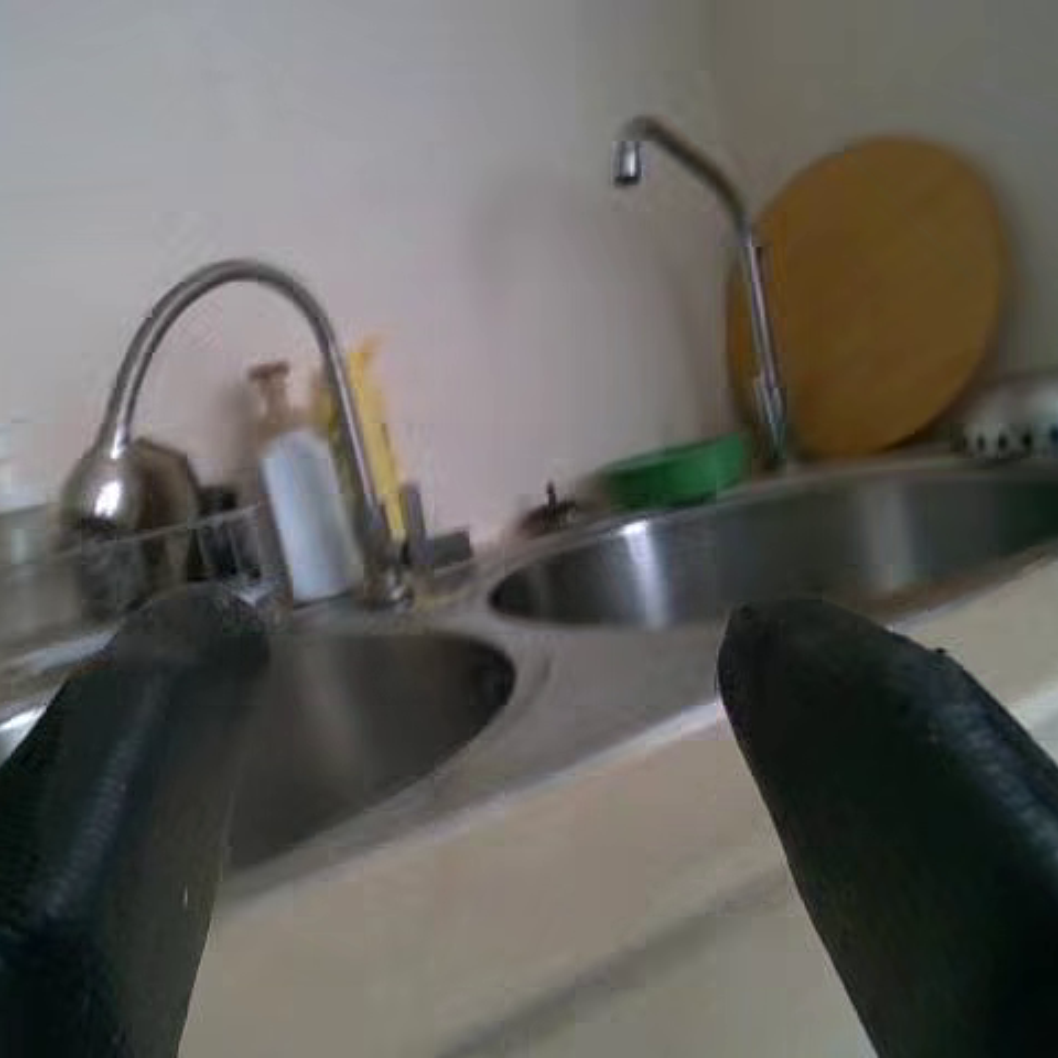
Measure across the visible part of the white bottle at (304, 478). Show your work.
True span ≈ 5.5 cm
Edges: (264, 489), (335, 470)
Apparent span = √((335 − 264)² + (489 − 470)²) = 73 px
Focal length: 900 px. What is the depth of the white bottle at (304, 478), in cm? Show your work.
Distance from the camera = focal length × true span ÷ apparent span = 900 × 5.5 ÷ 73 = 67.8 cm
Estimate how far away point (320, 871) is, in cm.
23.5
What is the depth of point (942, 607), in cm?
33.7
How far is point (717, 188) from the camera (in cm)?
78.8
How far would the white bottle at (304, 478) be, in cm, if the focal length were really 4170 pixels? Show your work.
Distance from the camera = focal length × true span ÷ apparent span = 4170 × 5.5 ÷ 73 = 314.2 cm
